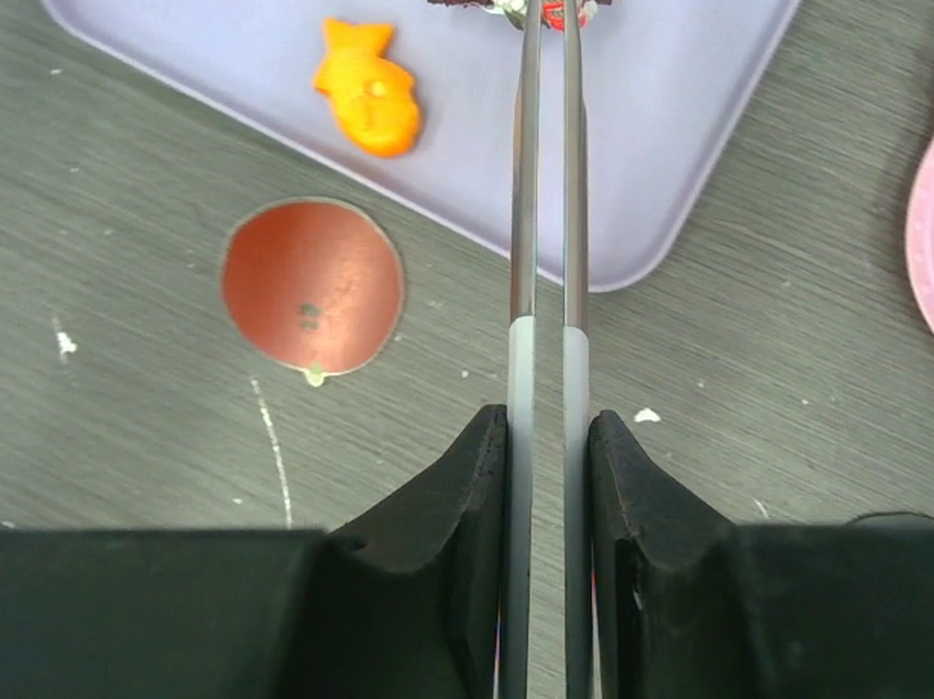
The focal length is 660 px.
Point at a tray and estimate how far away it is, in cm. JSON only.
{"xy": [217, 32], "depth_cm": 29.0}
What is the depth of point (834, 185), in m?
0.27
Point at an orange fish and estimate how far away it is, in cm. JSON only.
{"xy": [365, 82], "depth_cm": 27.0}
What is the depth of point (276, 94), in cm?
29.0
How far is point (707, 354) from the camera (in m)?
0.28
